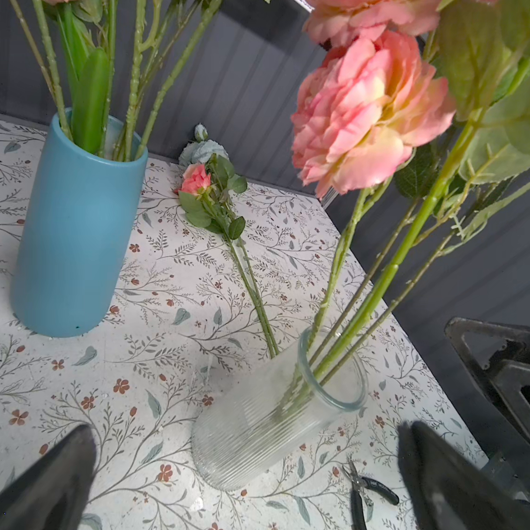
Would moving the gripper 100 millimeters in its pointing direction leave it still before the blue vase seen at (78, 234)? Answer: yep
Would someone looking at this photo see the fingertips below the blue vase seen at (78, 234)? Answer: yep
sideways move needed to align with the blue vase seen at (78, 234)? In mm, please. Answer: left 138 millimeters
